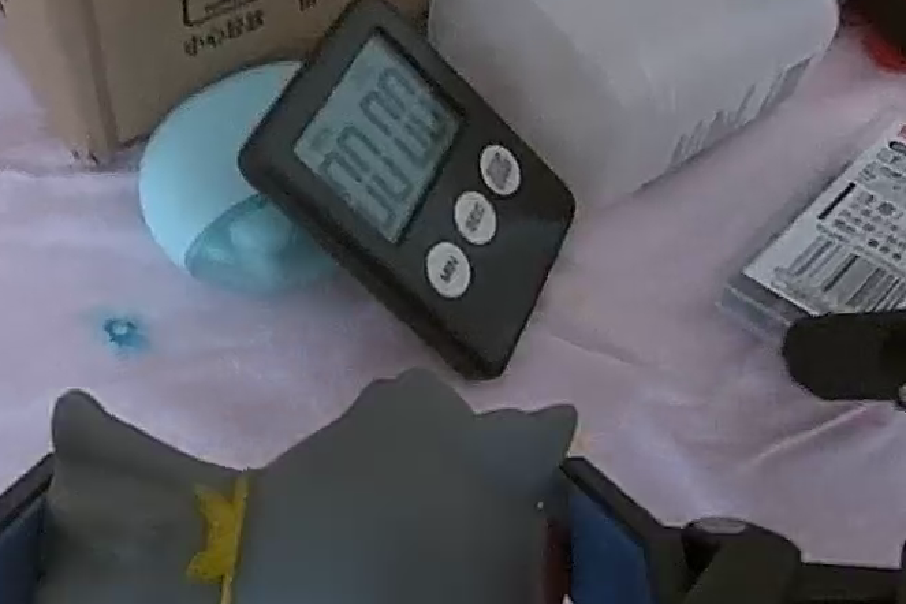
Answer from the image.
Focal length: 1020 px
Query: After mirroring the image left-to-right, which would appear higher, the black digital timer or the grey toy animal?
Result: The black digital timer.
Query: Suppose a depth sensor read the grey toy animal as exactly as far away as the black digital timer, and the reading for the black digital timer was accurate. Was the reading for the grey toy animal too low or too high?
Result: Too high.
Query: Suppose the image is cut down the middle and the two halves trade places. Would the part of the white plastic container at [630, 28] then sit in the right-hand half?
Result: No.
